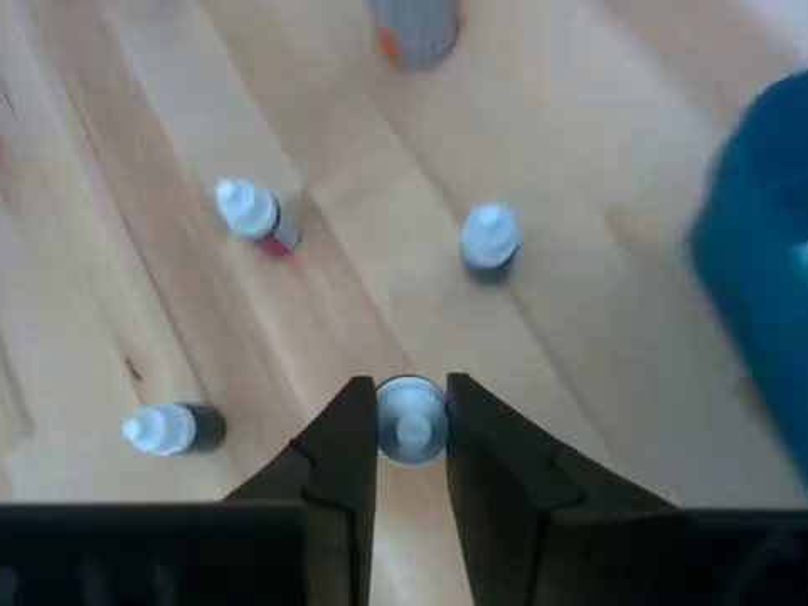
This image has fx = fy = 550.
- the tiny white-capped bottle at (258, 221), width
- 1.9 centimeters
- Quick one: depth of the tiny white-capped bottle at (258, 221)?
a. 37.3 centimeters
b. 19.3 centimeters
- b.
